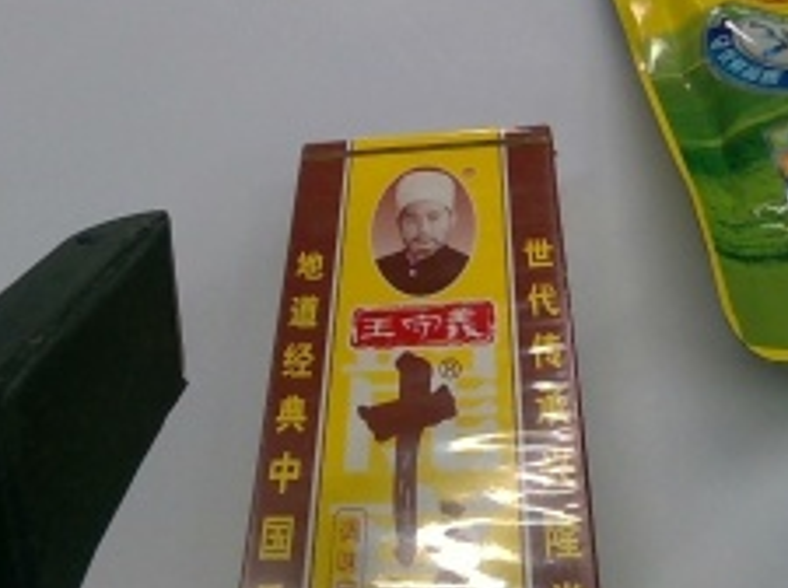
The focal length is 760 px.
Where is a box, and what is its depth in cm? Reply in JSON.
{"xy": [422, 523], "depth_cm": 12.6}
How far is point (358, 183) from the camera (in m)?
0.171
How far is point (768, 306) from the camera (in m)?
0.139
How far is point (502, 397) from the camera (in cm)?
13.7
